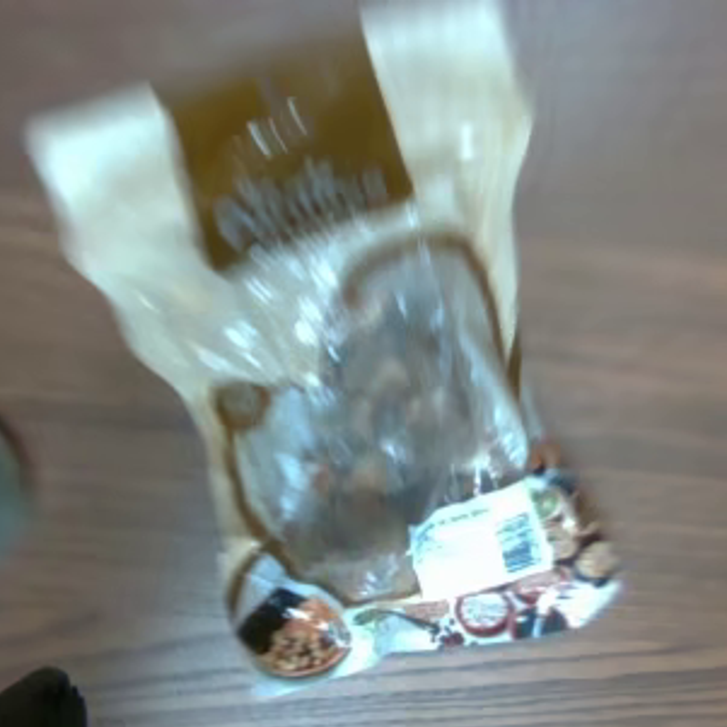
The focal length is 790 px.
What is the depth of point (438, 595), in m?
0.287
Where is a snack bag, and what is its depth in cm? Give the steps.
Pixel: (286, 201)
Endpoints: (261, 69), (455, 646)
Apparent span = sqrt((455 - 261)^2 + (646 - 69)^2) = 609 px
Physical span: about 21.3 cm
Distance from the camera = focal length * physical span / apparent span = 790 * 21.3 / 609 = 27.6 cm
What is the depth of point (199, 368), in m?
0.289
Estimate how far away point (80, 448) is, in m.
0.299
